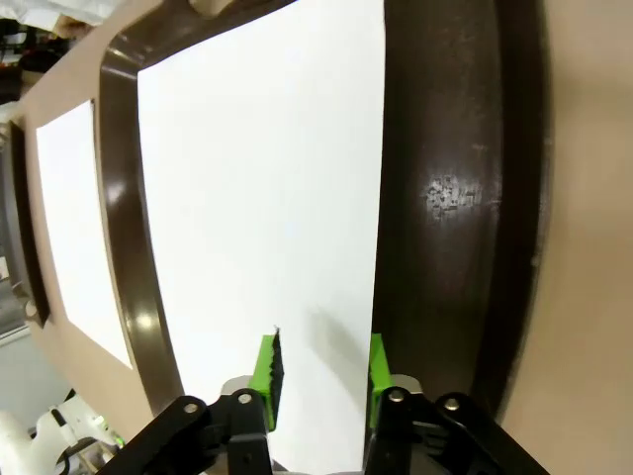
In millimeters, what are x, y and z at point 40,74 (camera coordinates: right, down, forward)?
(-1762, -1092, 1563)

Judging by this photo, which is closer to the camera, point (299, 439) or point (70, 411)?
point (299, 439)

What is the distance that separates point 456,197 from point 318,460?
201mm

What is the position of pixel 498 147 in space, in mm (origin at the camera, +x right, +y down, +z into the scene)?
(71, -39, 125)

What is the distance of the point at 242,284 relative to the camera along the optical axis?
21.2cm

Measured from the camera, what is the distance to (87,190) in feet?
1.046

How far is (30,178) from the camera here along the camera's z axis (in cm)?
45.0

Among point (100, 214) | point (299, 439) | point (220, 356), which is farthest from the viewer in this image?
point (100, 214)

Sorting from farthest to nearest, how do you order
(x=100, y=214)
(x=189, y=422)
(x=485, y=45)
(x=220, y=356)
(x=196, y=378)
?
(x=100, y=214) > (x=196, y=378) > (x=220, y=356) > (x=485, y=45) > (x=189, y=422)

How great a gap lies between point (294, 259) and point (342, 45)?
109mm

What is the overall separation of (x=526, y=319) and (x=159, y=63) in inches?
10.48

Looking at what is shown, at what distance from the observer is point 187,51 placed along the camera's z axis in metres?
0.194

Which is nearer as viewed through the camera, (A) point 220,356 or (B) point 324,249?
(B) point 324,249

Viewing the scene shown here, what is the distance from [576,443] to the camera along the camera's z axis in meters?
0.133

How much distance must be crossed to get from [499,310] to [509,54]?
0.347 feet

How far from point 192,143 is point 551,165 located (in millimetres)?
197

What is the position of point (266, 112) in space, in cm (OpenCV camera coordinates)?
(-2.7, -7.0, 17.5)

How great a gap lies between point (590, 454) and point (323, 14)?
0.882ft

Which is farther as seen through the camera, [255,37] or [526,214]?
[255,37]

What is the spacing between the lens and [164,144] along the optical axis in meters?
0.224

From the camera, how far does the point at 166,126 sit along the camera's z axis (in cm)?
21.8

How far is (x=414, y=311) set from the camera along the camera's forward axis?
16.2 cm

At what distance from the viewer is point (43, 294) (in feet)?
1.698
